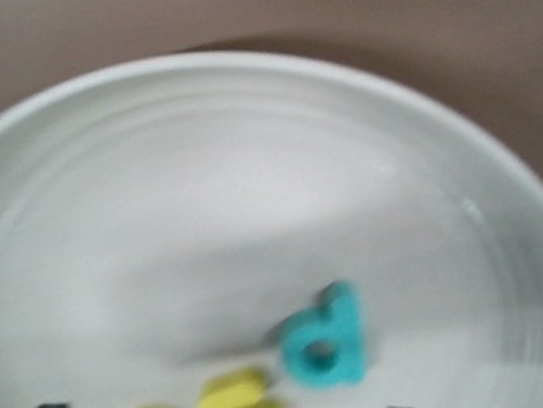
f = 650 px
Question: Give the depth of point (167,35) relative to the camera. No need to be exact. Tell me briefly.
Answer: The range from the camera to point (167,35) is 16 centimetres.

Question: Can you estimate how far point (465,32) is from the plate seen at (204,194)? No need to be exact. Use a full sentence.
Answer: The distance from the plate seen at (204,194) to point (465,32) is 8 centimetres.

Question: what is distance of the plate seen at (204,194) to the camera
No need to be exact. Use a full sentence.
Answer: The image puts the plate seen at (204,194) at a depth of 18 centimetres.

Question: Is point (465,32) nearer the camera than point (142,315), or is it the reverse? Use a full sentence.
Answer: Comparing point (465,32) and point (142,315), the smaller distance from the camera belongs to point (465,32).

